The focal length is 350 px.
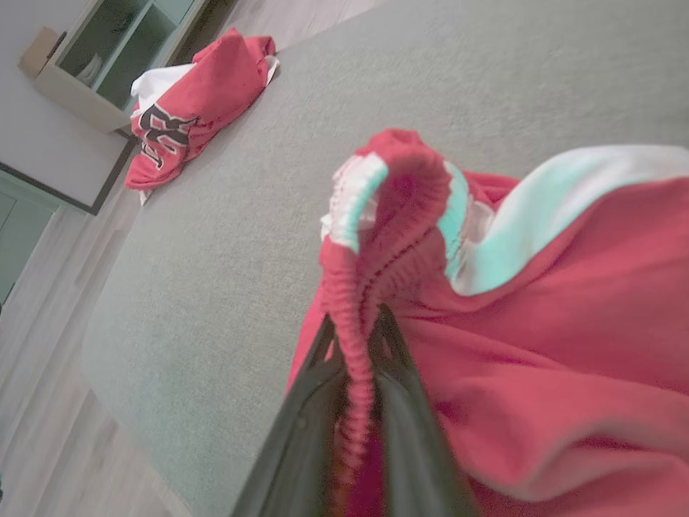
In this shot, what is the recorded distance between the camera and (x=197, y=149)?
43.8 cm

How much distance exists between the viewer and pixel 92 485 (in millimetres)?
1039

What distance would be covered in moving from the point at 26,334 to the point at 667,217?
2717mm

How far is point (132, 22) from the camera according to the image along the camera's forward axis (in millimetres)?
1741

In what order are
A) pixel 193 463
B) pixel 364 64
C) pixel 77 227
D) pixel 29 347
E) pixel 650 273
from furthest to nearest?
pixel 77 227, pixel 29 347, pixel 364 64, pixel 193 463, pixel 650 273

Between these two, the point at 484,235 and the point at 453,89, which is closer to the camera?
the point at 484,235

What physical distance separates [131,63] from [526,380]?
7.471 feet

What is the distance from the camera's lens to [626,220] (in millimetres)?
101

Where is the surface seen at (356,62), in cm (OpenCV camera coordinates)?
(1.0, -16.6, 31.0)

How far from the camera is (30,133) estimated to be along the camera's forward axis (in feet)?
5.725

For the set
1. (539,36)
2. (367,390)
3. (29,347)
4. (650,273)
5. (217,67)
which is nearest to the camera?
(367,390)

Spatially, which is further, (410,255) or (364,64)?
(364,64)

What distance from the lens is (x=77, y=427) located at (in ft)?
3.981

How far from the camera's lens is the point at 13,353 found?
199.9 cm

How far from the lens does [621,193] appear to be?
0.100 m

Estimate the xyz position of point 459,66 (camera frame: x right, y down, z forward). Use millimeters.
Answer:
(72, -119, 226)

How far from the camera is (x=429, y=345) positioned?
11.3 cm

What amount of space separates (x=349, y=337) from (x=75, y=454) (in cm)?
157.1

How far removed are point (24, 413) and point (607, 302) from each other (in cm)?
225.9

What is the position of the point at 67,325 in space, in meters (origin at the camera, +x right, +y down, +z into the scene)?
(-1.289, 0.311, 1.620)

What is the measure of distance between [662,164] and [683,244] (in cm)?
2.4

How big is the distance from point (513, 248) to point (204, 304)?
0.831 ft

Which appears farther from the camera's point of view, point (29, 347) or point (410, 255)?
point (29, 347)
